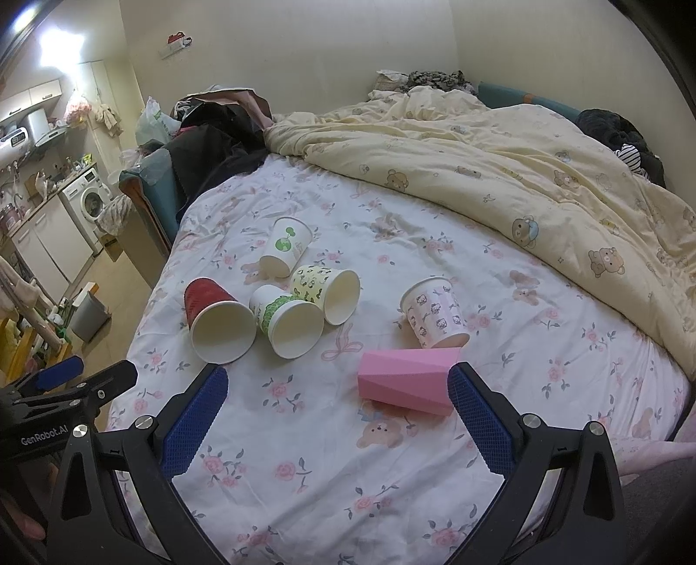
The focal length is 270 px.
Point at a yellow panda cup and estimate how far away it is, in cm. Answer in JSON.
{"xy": [326, 291], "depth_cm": 30.6}
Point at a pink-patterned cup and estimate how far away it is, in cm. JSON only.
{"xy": [435, 313], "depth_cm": 26.7}
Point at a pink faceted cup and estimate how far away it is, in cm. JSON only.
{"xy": [405, 385], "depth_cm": 22.7}
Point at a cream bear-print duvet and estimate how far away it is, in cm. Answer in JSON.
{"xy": [522, 174], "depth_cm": 44.7}
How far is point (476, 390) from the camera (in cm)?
8.6
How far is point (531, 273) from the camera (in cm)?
32.9
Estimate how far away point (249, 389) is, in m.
0.292
